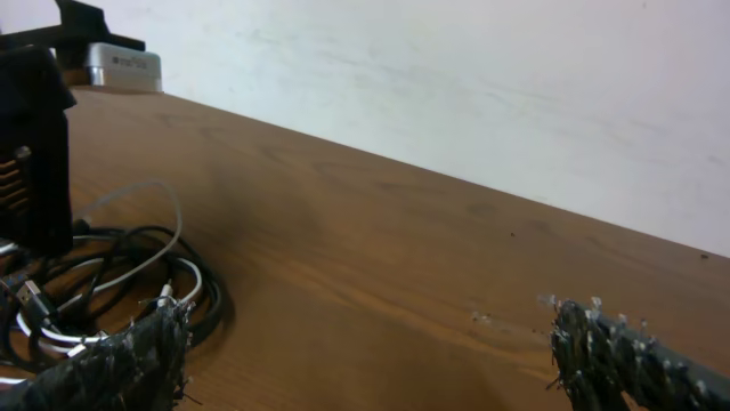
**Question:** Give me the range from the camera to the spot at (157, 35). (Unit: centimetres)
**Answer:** approximately 65.3 centimetres

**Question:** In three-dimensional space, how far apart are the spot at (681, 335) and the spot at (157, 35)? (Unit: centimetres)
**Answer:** approximately 85.9 centimetres

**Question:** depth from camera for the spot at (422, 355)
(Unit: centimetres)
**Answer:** approximately 29.8 centimetres

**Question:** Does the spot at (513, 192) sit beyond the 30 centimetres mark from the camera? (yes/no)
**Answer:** yes

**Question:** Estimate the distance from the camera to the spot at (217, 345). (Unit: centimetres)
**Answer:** approximately 27.4 centimetres

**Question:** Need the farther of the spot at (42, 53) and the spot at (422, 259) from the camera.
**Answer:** the spot at (422, 259)

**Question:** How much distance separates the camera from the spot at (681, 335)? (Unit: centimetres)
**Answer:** approximately 37.1 centimetres

